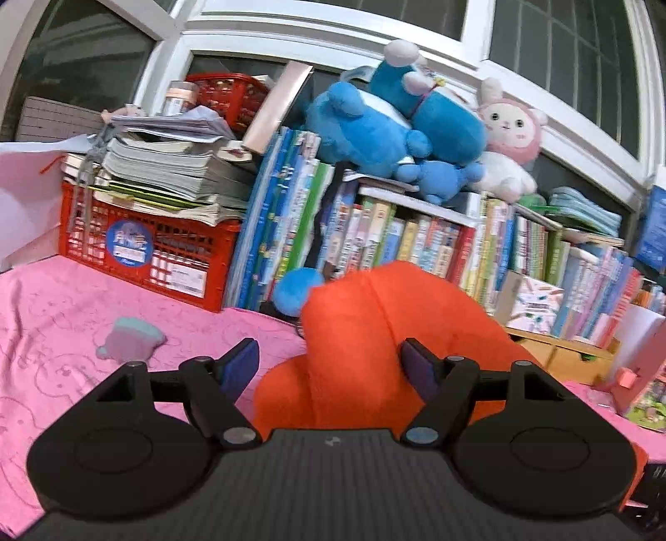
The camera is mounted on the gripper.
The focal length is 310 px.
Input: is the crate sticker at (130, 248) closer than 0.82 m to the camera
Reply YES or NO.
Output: YES.
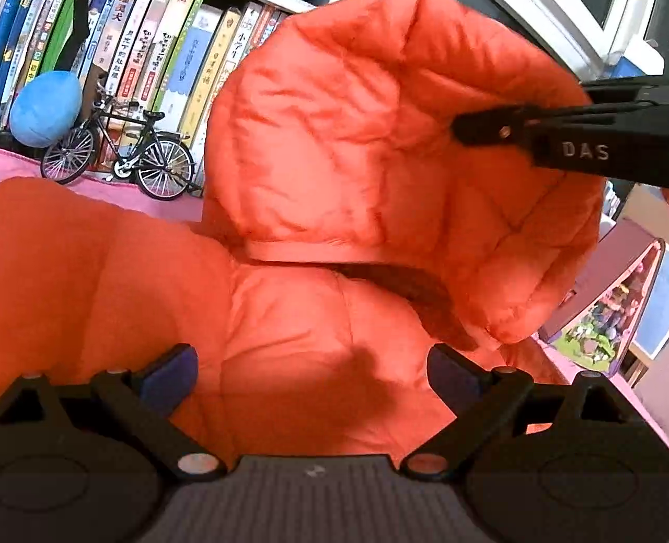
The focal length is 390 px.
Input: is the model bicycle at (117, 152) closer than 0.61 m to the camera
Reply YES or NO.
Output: YES.
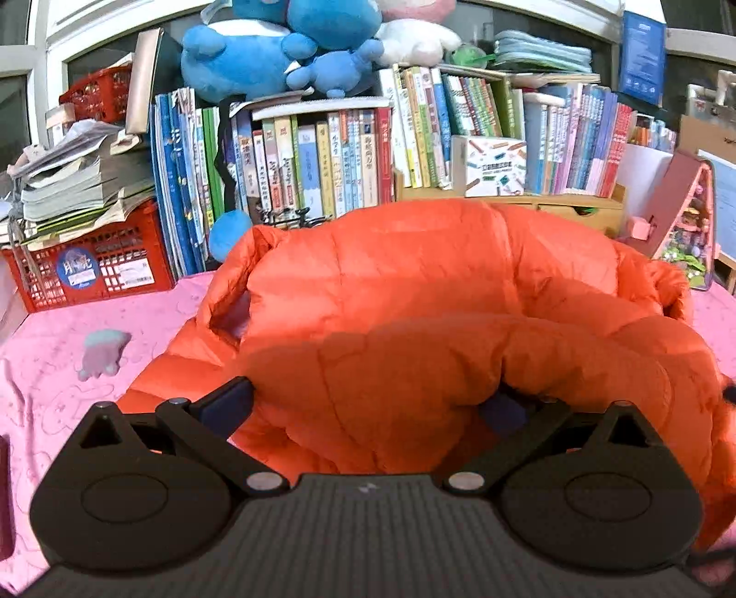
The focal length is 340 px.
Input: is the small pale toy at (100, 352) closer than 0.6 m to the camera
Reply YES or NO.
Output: YES.
